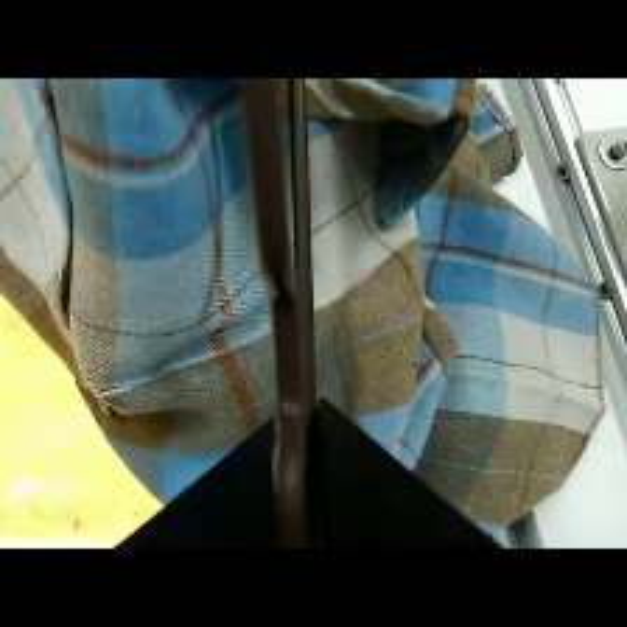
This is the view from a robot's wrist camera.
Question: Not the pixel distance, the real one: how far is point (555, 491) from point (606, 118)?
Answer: 20.4 cm

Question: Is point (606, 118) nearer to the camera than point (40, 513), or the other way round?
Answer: point (40, 513)

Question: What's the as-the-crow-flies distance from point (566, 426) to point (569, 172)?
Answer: 14.3 cm

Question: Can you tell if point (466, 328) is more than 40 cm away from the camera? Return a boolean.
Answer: false

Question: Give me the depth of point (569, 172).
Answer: 35.9 cm

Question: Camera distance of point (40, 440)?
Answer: 27.1 cm

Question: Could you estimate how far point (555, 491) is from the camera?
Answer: 30.4 cm

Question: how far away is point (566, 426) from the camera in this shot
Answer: 29.9 cm

